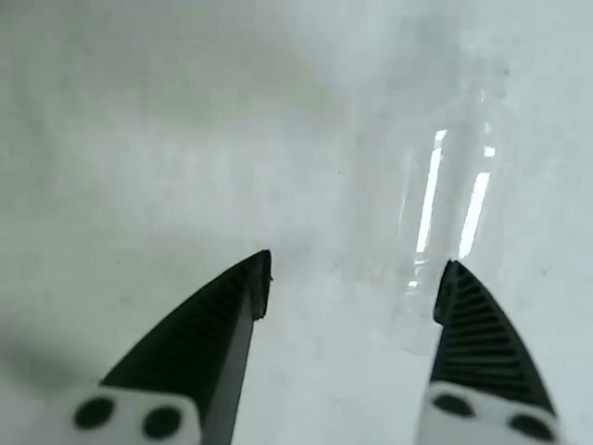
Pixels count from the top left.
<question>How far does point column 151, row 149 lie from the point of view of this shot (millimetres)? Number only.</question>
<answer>177</answer>
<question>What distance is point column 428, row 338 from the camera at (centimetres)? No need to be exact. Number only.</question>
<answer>21</answer>
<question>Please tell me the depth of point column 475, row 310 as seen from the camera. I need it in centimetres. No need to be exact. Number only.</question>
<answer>10</answer>
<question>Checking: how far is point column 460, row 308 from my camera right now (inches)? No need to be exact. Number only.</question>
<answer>4</answer>
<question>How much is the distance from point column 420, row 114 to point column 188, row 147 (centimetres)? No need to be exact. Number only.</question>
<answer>10</answer>
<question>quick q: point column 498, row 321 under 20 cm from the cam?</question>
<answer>yes</answer>
